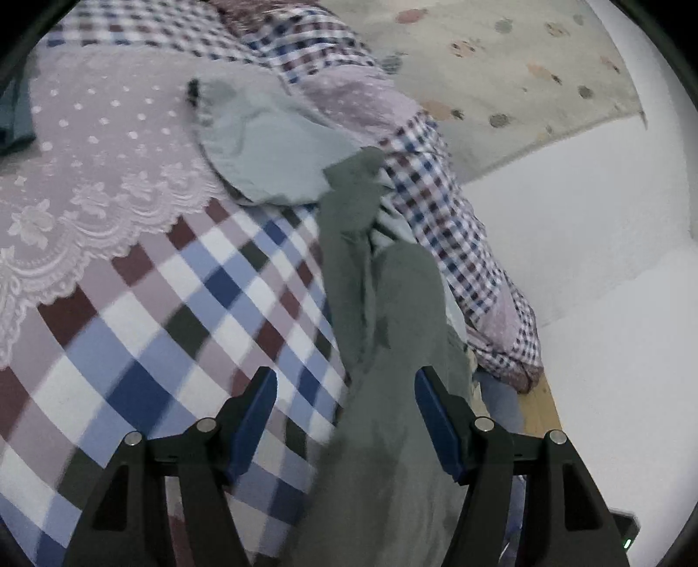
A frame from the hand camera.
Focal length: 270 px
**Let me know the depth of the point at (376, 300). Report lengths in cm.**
28.4cm

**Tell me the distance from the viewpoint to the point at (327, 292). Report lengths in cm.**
27.7cm

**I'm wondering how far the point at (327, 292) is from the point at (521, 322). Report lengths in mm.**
973mm

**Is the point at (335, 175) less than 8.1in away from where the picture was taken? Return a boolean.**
false

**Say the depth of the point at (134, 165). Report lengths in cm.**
11.6cm

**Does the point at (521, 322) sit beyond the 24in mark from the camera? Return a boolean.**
true

